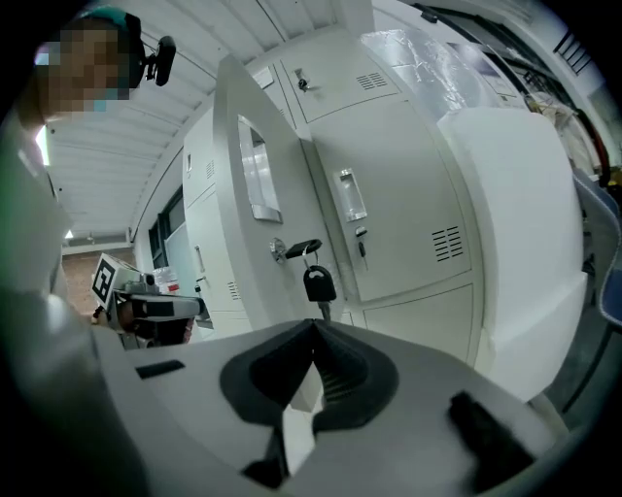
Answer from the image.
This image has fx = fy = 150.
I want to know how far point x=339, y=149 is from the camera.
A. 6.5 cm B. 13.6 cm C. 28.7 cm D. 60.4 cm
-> C
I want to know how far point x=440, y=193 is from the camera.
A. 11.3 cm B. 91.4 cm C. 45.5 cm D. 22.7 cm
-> D
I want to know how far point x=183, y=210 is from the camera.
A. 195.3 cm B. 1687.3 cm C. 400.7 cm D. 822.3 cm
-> A
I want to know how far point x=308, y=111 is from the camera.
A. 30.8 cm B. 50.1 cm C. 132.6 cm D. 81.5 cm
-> A
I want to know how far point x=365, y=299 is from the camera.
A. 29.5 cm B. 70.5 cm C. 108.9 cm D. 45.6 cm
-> A
